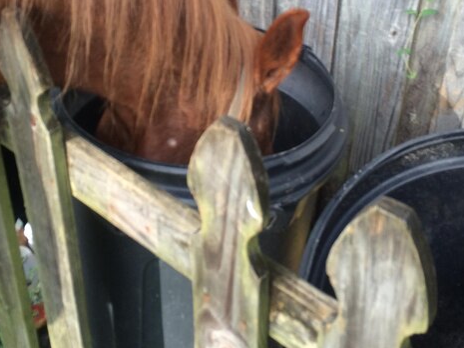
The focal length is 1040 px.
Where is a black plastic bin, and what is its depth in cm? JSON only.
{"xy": [150, 284], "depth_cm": 205.3}
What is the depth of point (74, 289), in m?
1.95
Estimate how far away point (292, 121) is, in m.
2.42
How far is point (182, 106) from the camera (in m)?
2.01
